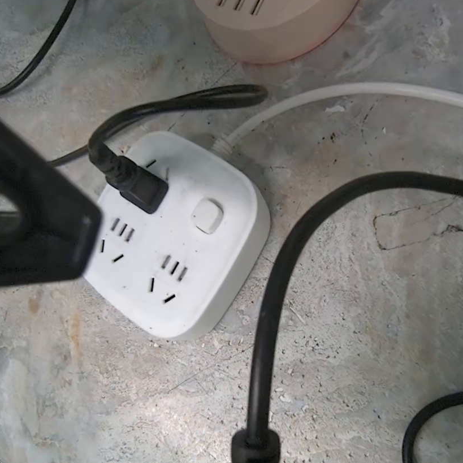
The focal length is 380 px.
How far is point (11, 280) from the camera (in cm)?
7.8
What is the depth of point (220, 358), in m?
0.224
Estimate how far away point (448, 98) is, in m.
0.209
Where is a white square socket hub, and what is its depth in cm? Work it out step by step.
Position in the image: (175, 258)
Endpoints: (124, 315), (221, 158)
Span in pixels = √((221 − 124)² + (315 − 158)²) = 185 px
Actual span ≈ 9.8 cm
Depth = focal length × actual span / span in pixels = 380 × 9.8 / 185 = 20.1 cm
